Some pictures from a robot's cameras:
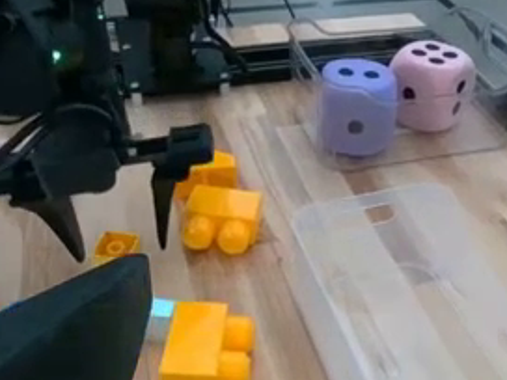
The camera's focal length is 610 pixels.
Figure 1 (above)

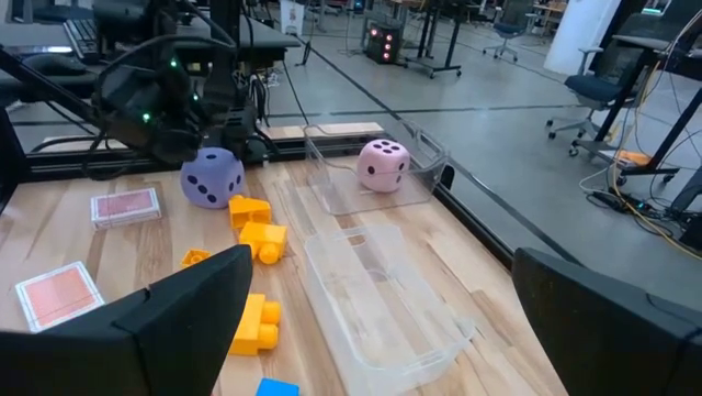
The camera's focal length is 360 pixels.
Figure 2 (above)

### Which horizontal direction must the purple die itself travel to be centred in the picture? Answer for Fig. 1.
Left.

